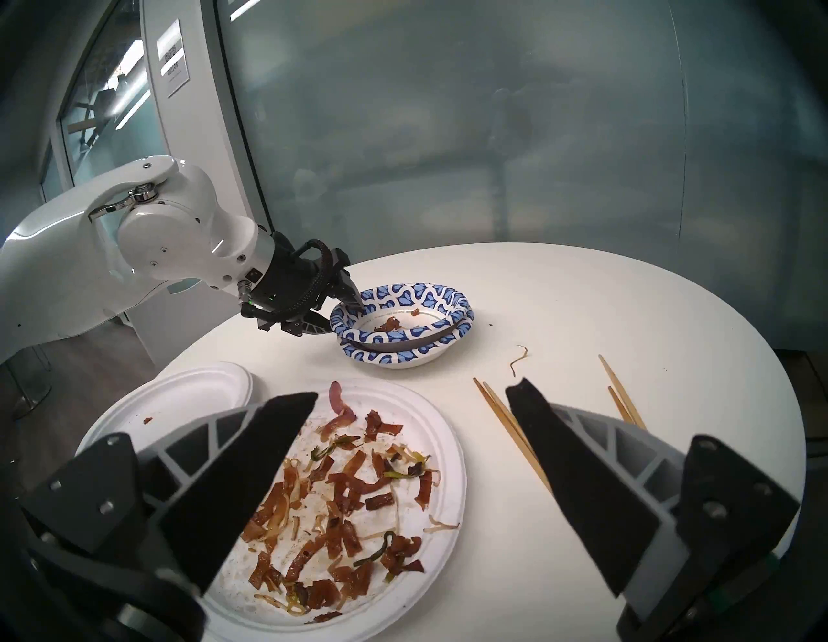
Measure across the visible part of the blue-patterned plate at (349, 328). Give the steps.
True size: about 18.2 cm
Edges: (330, 321), (468, 304)
Apparent size = sqrt((468 - 330)^2 + (321 - 304)^2) = 139 px
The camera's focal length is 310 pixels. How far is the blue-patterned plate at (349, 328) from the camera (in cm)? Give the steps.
Depth = focal length * true size / apparent size = 310 * 18.2 / 139 = 40.6 cm
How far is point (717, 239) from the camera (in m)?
0.590
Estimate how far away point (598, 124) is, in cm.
62.0
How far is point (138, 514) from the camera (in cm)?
4.3
